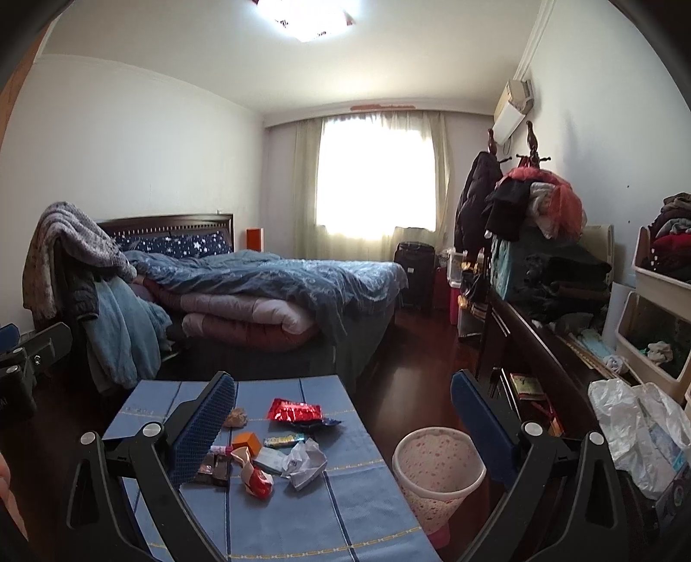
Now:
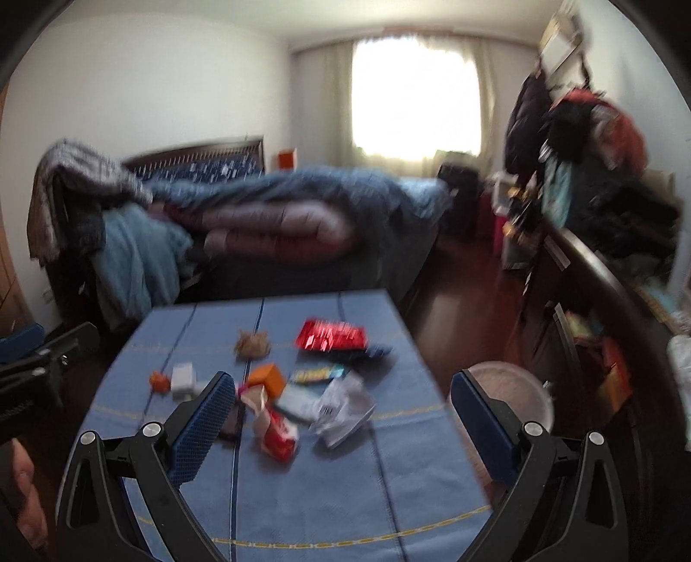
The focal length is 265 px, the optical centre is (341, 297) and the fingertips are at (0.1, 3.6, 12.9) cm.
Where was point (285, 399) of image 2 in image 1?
[261, 458]
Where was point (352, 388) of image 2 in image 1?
[311, 448]
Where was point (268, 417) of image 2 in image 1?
[251, 467]
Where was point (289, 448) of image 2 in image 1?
[267, 489]
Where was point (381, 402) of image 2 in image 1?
[333, 459]
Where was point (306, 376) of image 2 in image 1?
[277, 441]
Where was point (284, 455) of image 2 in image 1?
[264, 494]
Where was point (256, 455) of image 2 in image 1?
[243, 495]
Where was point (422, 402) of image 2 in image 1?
[365, 458]
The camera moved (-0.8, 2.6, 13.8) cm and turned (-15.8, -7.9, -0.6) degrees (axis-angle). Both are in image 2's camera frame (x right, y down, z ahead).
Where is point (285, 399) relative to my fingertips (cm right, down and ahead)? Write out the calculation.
Same point in image 1: (261, 458)
Lens distortion: too large to triangulate
Depth by eye ≈ 32.8 cm
Right of the camera ≈ -7.4 cm
Down from the camera ≈ 13.6 cm
Offset = (right, down, depth) − fingertips = (-7.4, 13.6, 32.8) − (0.1, 3.6, 12.9) = (-7.5, 10.0, 19.9) cm
Between the fingers? no
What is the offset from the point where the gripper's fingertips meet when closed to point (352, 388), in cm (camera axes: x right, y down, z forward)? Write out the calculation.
Same point in image 1: (311, 448)
Lens distortion: too large to triangulate
Depth by eye ≈ 32.5 cm
Right of the camera ≈ 1.4 cm
Down from the camera ≈ 11.7 cm
Offset = (right, down, depth) − fingertips = (1.4, 11.7, 32.5) − (0.1, 3.6, 12.9) = (1.3, 8.1, 19.6) cm
Between the fingers? no
